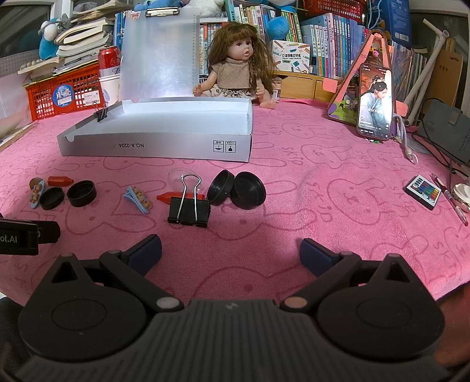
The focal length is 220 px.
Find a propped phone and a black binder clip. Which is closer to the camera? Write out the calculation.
Propped phone: pixel (376, 80), depth ≈ 35.4 cm
Black binder clip: pixel (186, 211), depth ≈ 17.5 cm
Compare the depths: 17.5 < 35.4
Closer to the camera: black binder clip
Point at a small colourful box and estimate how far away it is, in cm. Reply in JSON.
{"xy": [289, 56], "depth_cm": 55.2}
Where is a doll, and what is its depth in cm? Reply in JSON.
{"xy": [240, 60], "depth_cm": 48.7}
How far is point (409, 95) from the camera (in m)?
0.498
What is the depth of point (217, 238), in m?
0.167
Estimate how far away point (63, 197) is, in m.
0.189
